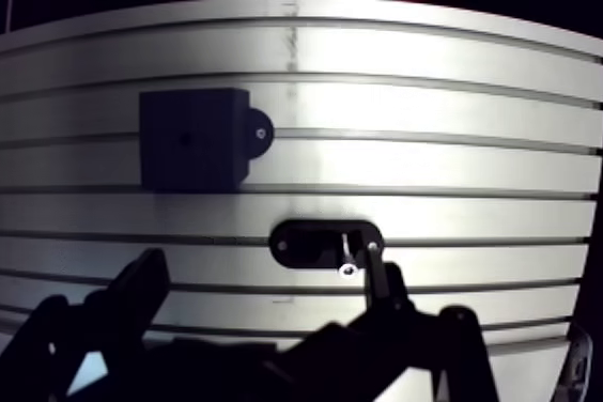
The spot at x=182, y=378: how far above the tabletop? Its height is 28.3 cm.
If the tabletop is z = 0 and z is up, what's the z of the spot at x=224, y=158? It's 7.0 cm up.
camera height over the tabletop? It's 36.0 cm up.
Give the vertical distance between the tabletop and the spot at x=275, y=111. Its height is 0.0 cm.
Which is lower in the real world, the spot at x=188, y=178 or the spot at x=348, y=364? It's the spot at x=188, y=178.
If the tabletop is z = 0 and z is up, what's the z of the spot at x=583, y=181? Its height is 0.0 cm.
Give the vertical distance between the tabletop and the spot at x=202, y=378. It's 28.2 cm up.
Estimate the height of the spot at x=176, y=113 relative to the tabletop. Its height is 7.0 cm.
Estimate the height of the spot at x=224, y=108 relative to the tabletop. It's 7.0 cm up.
